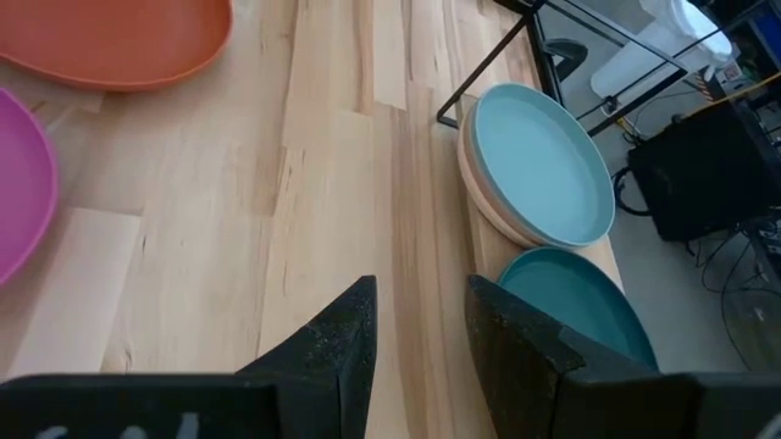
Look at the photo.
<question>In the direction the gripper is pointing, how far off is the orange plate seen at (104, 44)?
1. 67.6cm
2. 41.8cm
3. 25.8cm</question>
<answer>3.</answer>
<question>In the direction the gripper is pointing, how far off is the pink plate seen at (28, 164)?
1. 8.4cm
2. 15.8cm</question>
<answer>2.</answer>
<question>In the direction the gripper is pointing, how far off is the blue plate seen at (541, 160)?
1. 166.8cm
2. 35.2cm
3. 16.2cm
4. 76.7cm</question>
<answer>2.</answer>
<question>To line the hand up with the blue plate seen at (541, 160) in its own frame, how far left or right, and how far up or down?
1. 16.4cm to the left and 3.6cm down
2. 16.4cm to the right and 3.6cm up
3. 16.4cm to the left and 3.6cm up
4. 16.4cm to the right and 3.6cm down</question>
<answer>4.</answer>
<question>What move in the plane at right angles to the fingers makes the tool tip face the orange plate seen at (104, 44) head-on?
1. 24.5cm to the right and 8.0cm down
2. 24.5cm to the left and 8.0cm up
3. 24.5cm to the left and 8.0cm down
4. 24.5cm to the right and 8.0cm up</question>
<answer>2.</answer>
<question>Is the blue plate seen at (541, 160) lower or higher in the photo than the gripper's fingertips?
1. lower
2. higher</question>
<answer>2.</answer>
